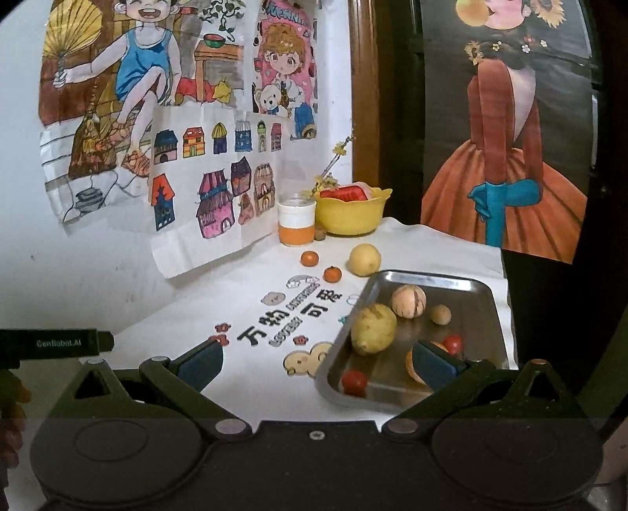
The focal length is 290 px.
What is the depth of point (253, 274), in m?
0.51
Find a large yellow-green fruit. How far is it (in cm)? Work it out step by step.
Position in the image: (373, 328)
Endpoints: (350, 329), (396, 329)
Size in pixels = 396 − 350 = 46 px
Physical size ≈ 5.1 cm
Distance = focal length × physical size ÷ size in pixels = 290 × 5.1 ÷ 46 = 32.2 cm
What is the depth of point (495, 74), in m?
0.63
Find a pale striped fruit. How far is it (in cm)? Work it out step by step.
Position in the image: (408, 301)
Endpoints: (390, 301), (426, 301)
Size in pixels = 426 − 390 = 36 px
Physical size ≈ 4.9 cm
Distance = focal length × physical size ÷ size in pixels = 290 × 4.9 ÷ 36 = 39.5 cm
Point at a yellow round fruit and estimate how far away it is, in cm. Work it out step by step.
Position in the image: (365, 260)
Endpoints: (358, 276), (371, 244)
Size in pixels = √((371 − 358)² + (276 − 244)²) = 35 px
Physical size ≈ 5.8 cm
Distance = focal length × physical size ÷ size in pixels = 290 × 5.8 ÷ 35 = 48.1 cm
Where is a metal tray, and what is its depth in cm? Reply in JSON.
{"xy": [483, 291], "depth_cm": 41.8}
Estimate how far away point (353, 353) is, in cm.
33.0
